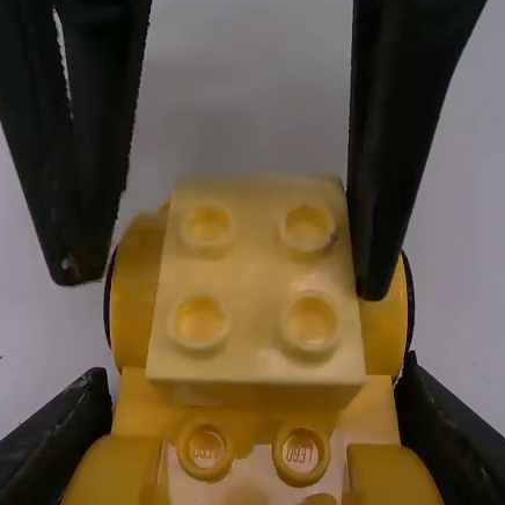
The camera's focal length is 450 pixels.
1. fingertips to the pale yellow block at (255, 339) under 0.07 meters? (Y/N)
Y
